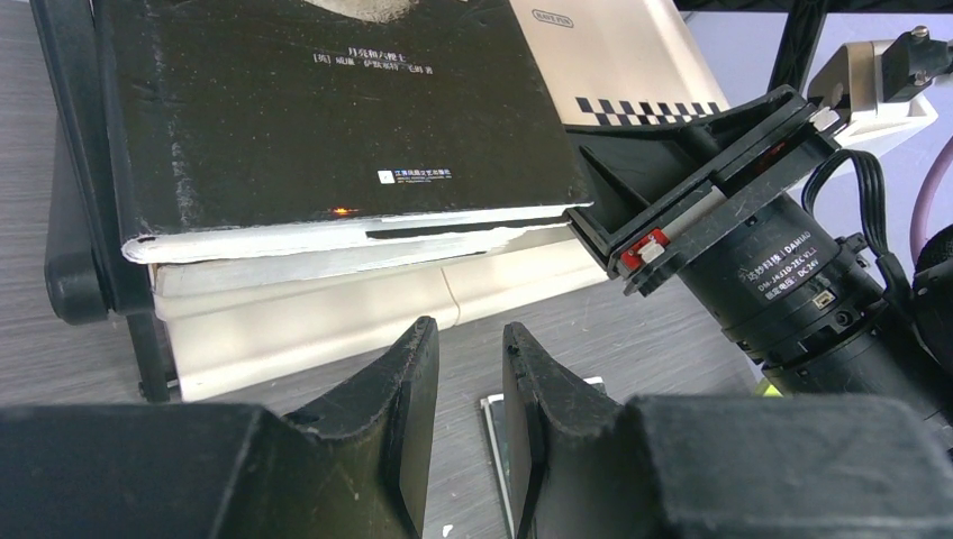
1. In this image, is the black book seen at column 323, row 122 less than 4 in from the tips of the fingers?
yes
